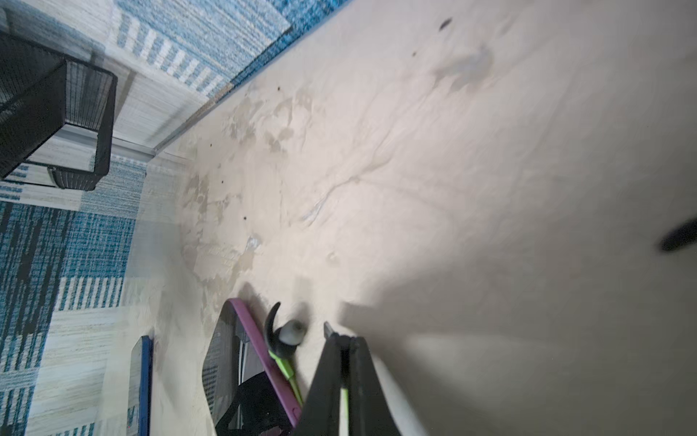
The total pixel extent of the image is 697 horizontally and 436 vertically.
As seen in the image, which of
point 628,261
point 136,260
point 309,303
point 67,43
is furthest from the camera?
point 136,260

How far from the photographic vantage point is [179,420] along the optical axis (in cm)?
22.8

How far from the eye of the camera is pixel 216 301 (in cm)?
21.3

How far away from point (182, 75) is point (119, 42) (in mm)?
62

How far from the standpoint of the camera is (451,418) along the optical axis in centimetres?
8.1

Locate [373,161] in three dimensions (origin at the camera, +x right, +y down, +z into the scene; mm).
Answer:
(14, -25, 121)

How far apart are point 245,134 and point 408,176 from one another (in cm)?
17.7

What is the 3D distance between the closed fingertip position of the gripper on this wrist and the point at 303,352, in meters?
0.05

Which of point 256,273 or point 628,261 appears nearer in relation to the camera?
point 628,261

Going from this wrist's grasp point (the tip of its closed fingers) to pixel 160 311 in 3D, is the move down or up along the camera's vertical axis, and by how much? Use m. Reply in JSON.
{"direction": "down", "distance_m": 0.067}

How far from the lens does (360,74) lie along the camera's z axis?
136 mm

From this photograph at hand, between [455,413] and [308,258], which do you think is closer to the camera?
[455,413]

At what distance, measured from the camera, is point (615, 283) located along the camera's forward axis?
0.203ft

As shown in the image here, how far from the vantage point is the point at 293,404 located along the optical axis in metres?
0.12

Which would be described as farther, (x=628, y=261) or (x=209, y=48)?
(x=209, y=48)

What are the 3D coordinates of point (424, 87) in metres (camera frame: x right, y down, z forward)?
(0.035, -0.053, 0.108)

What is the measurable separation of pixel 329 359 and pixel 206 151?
294mm

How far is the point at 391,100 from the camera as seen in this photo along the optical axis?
0.389ft

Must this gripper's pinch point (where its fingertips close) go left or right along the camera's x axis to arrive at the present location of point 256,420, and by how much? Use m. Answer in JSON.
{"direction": "left", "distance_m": 0.050}

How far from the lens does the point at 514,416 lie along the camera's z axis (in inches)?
2.79

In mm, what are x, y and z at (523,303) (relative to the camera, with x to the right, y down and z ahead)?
(54, 25, 73)

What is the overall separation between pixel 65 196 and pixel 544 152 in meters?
0.85

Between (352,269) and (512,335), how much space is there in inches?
2.58

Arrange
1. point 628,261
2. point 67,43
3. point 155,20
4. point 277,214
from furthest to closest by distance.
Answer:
point 67,43, point 155,20, point 277,214, point 628,261

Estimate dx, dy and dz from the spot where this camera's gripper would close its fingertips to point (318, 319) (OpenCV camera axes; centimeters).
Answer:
(-1.4, 0.0, 3.3)

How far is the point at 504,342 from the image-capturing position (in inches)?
2.96
